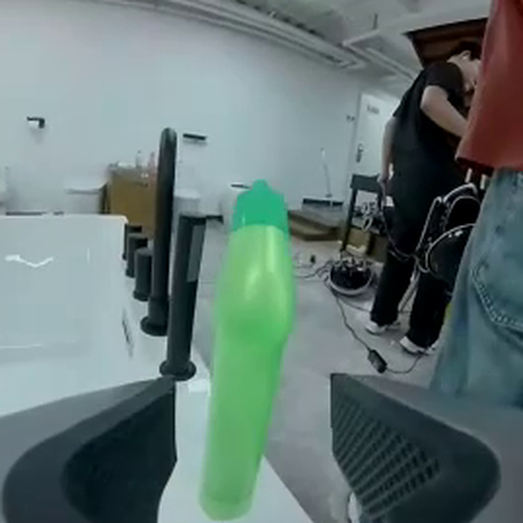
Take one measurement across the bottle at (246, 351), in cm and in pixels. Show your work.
Real size: about 3.3 cm
Opposite edges: (214, 348), (282, 355)
Size in pixels = sqrt((282 - 214)^2 + (355 - 348)^2) = 68 px
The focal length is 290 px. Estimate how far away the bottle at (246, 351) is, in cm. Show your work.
Depth = focal length * real size / size in pixels = 290 * 3.3 / 68 = 14.1 cm
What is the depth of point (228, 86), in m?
3.224
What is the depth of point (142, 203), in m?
2.434
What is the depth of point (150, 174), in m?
2.464
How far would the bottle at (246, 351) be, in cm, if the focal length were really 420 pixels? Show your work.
Depth = focal length * real size / size in pixels = 420 * 3.3 / 68 = 20.4 cm
